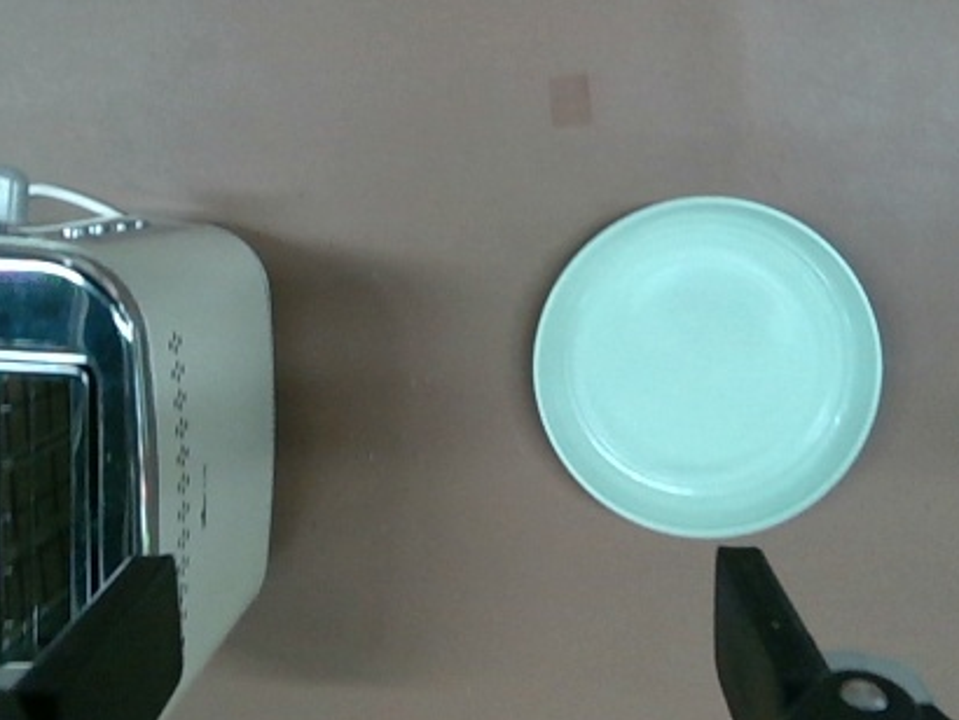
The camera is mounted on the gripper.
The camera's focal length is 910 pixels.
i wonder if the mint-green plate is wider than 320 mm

no

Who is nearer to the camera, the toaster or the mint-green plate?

That would be the toaster.

